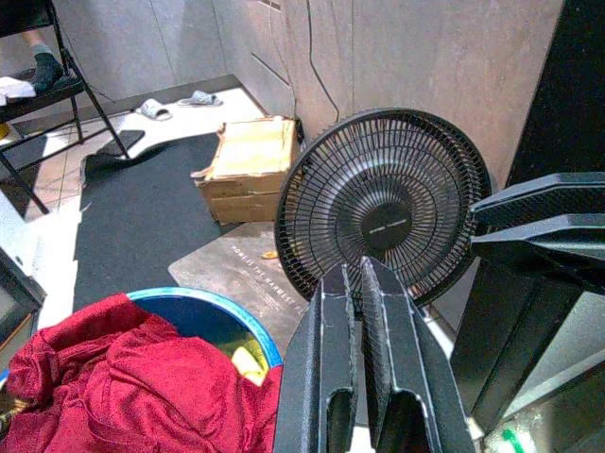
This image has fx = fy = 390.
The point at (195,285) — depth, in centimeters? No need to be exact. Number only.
117
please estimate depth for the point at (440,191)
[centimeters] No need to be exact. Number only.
59
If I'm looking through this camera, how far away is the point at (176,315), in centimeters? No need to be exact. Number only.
48
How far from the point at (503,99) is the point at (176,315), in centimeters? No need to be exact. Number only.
54
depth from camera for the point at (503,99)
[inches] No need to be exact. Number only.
22
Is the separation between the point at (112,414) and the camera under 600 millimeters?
Yes.
